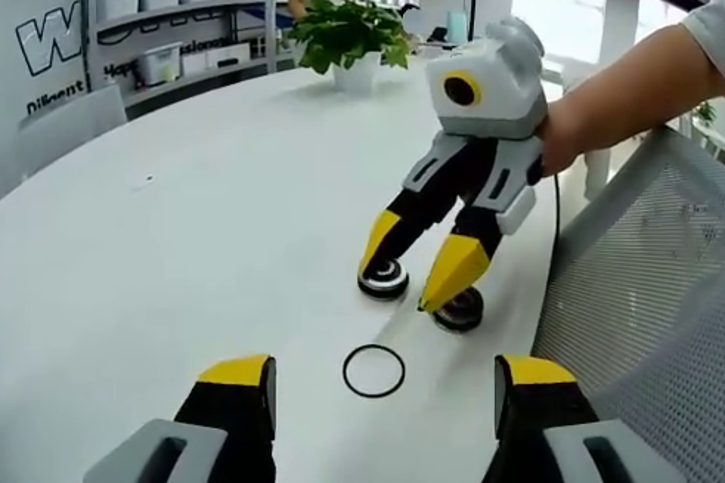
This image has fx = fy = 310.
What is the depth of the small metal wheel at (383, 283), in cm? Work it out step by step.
Real size ≈ 3.9 cm
Opposite edges: (365, 293), (406, 272)
Size in the image = √((406 − 365)² + (293 − 272)²) = 46 px
Depth = focal length × real size / size in the image = 310 × 3.9 / 46 = 26.3 cm
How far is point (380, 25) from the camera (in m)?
0.774
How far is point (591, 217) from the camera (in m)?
0.313
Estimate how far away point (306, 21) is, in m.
0.745
